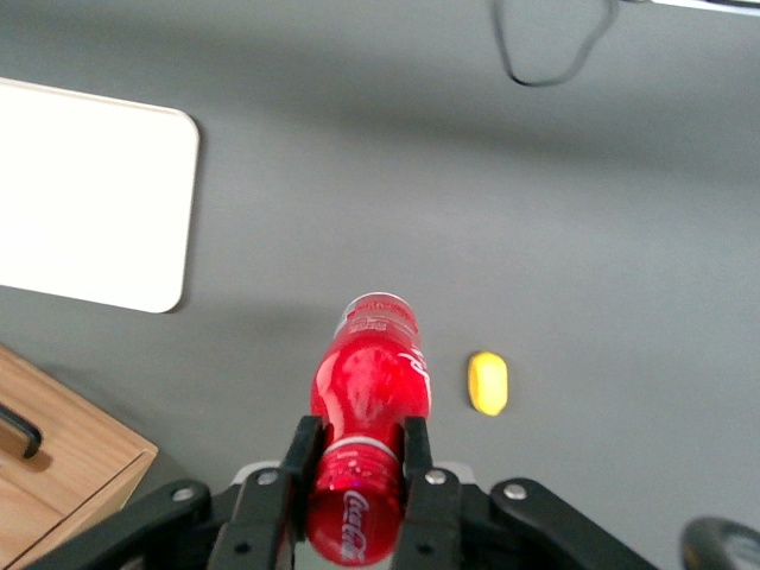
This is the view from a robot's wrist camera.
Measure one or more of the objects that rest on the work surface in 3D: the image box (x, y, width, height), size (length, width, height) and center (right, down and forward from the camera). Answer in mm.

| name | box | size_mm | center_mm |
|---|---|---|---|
| yellow oval object | [468, 352, 40, 64] | [77, 45, 43] | [139, 126, 597] |

